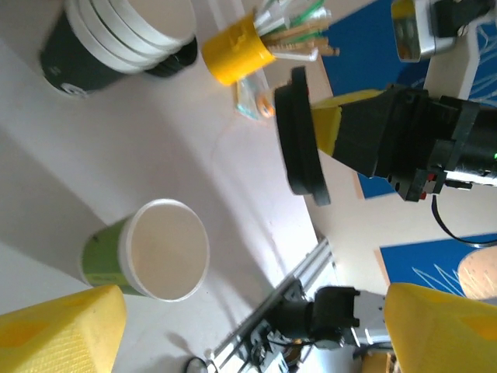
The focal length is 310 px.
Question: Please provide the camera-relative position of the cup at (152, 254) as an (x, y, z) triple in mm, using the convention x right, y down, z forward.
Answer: (-104, 74, 329)

